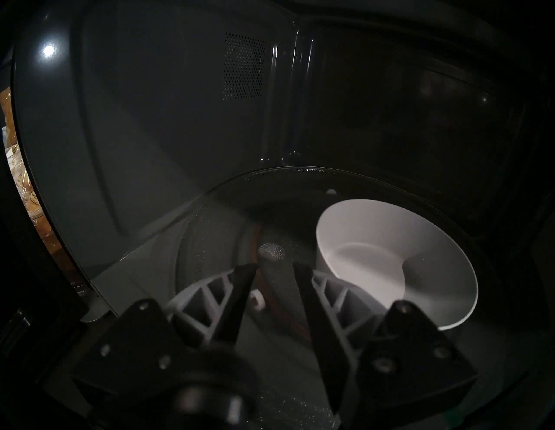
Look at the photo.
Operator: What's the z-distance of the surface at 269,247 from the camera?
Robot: It's about 194 mm away.
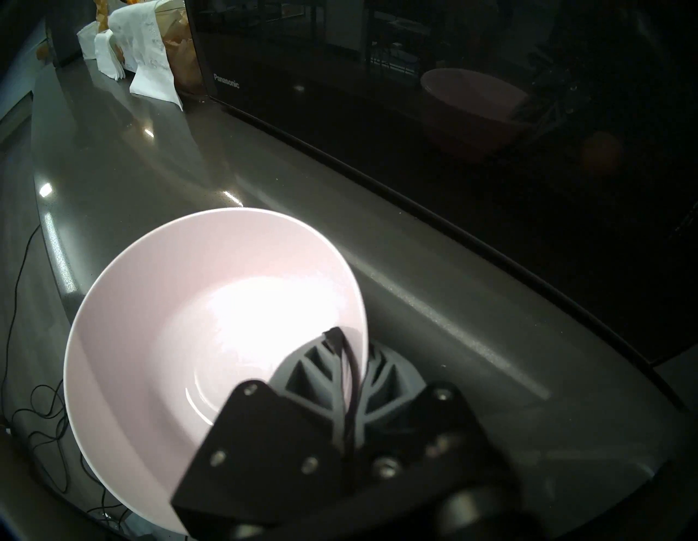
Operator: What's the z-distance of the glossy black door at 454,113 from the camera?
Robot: It's about 117 mm away.
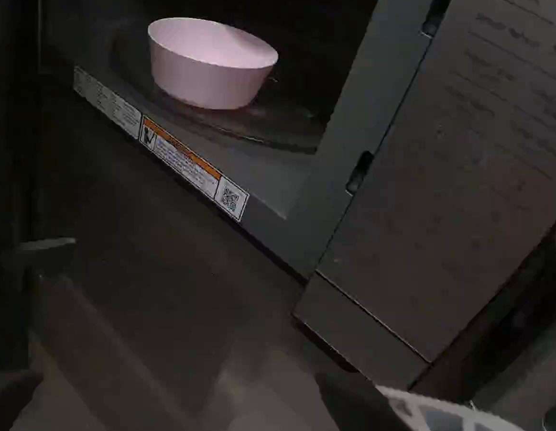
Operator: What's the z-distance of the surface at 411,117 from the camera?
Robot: It's about 230 mm away.
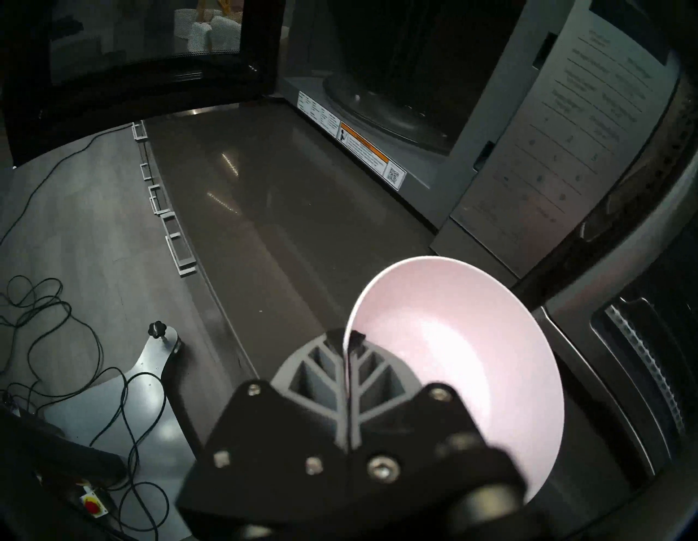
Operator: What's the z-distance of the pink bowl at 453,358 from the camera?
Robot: It's about 168 mm away.
